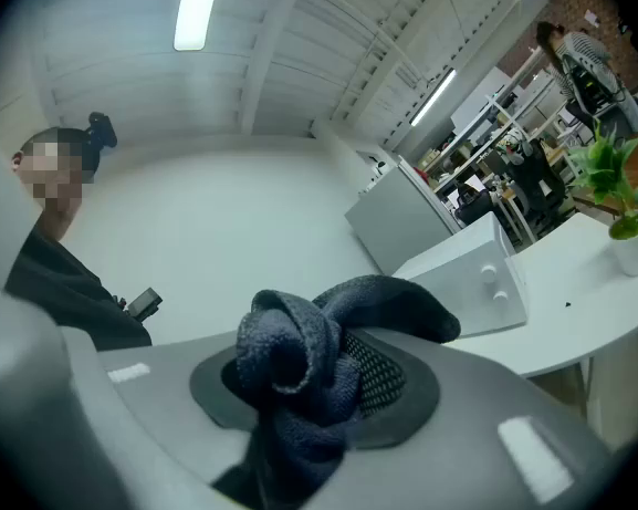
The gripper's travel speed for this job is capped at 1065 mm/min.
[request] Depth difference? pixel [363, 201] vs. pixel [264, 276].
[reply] It's 0.138 metres deeper.
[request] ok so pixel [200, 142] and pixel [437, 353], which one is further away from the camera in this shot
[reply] Pixel [200, 142], it's more distant.
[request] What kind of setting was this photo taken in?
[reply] An indoor office or workshop
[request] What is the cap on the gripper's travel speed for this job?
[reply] The gripper's travel speed is capped at 1065 mm/min.
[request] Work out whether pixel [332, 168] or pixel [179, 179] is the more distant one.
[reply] The more distant is pixel [332, 168].
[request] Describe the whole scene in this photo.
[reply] A dark, twisted piece of fabric is in the foreground in front of a grey surface, with a person in dark clothes on the left whose face is pixelated. To the right are a white appliance with knobs, a white table and a green potted plant. Behind them is a cluttered work area with desks, chairs and another person.
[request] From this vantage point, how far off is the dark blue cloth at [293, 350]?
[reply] The dark blue cloth at [293, 350] sits about 0.073 metres away.
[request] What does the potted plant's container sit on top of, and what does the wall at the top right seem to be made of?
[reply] The pot sits on a white tabletop, and the wall at the top right seems to be made of brick.
